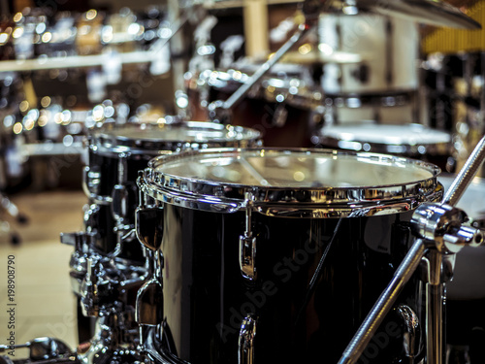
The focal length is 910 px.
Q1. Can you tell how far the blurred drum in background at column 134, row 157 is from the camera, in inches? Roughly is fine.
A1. 56 in

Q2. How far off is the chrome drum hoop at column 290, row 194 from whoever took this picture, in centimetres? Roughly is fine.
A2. 107 cm

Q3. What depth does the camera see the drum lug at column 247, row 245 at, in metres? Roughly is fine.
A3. 1.08 m

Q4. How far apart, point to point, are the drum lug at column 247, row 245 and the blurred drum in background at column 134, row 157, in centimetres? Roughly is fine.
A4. 40 cm

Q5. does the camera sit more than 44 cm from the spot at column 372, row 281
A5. Yes

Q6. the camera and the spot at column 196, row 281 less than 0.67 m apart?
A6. No

